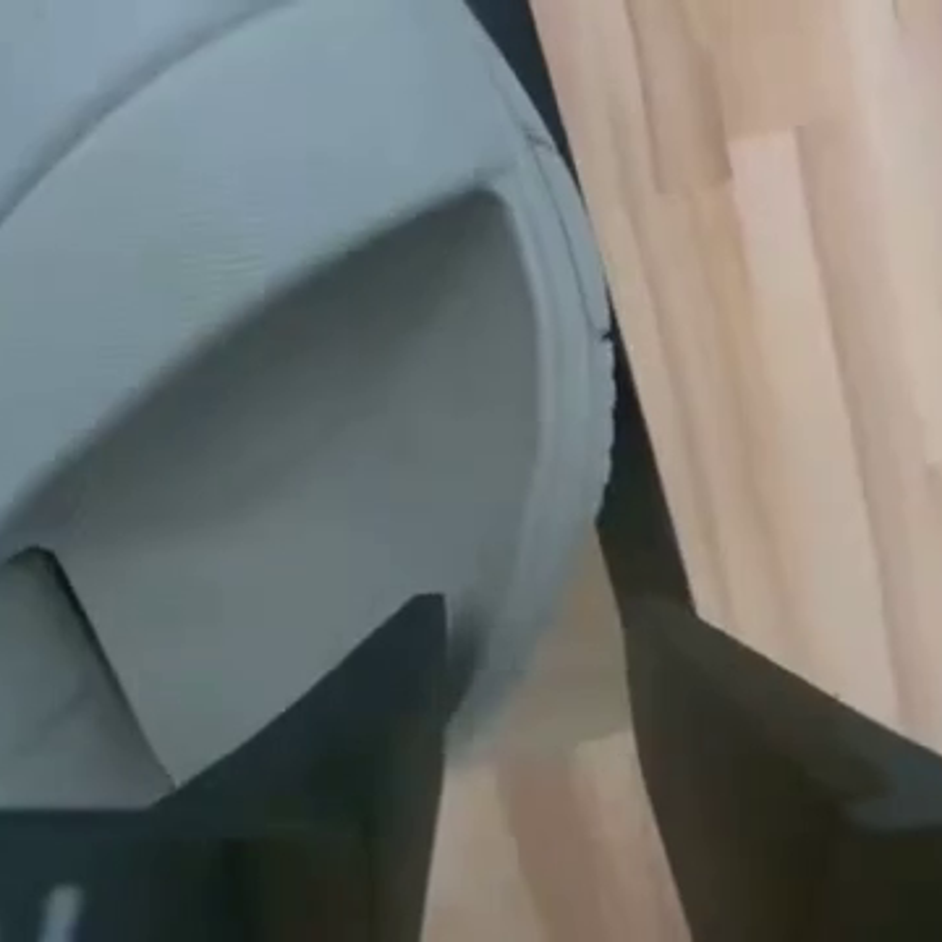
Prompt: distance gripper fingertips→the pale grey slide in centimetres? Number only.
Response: 6.4

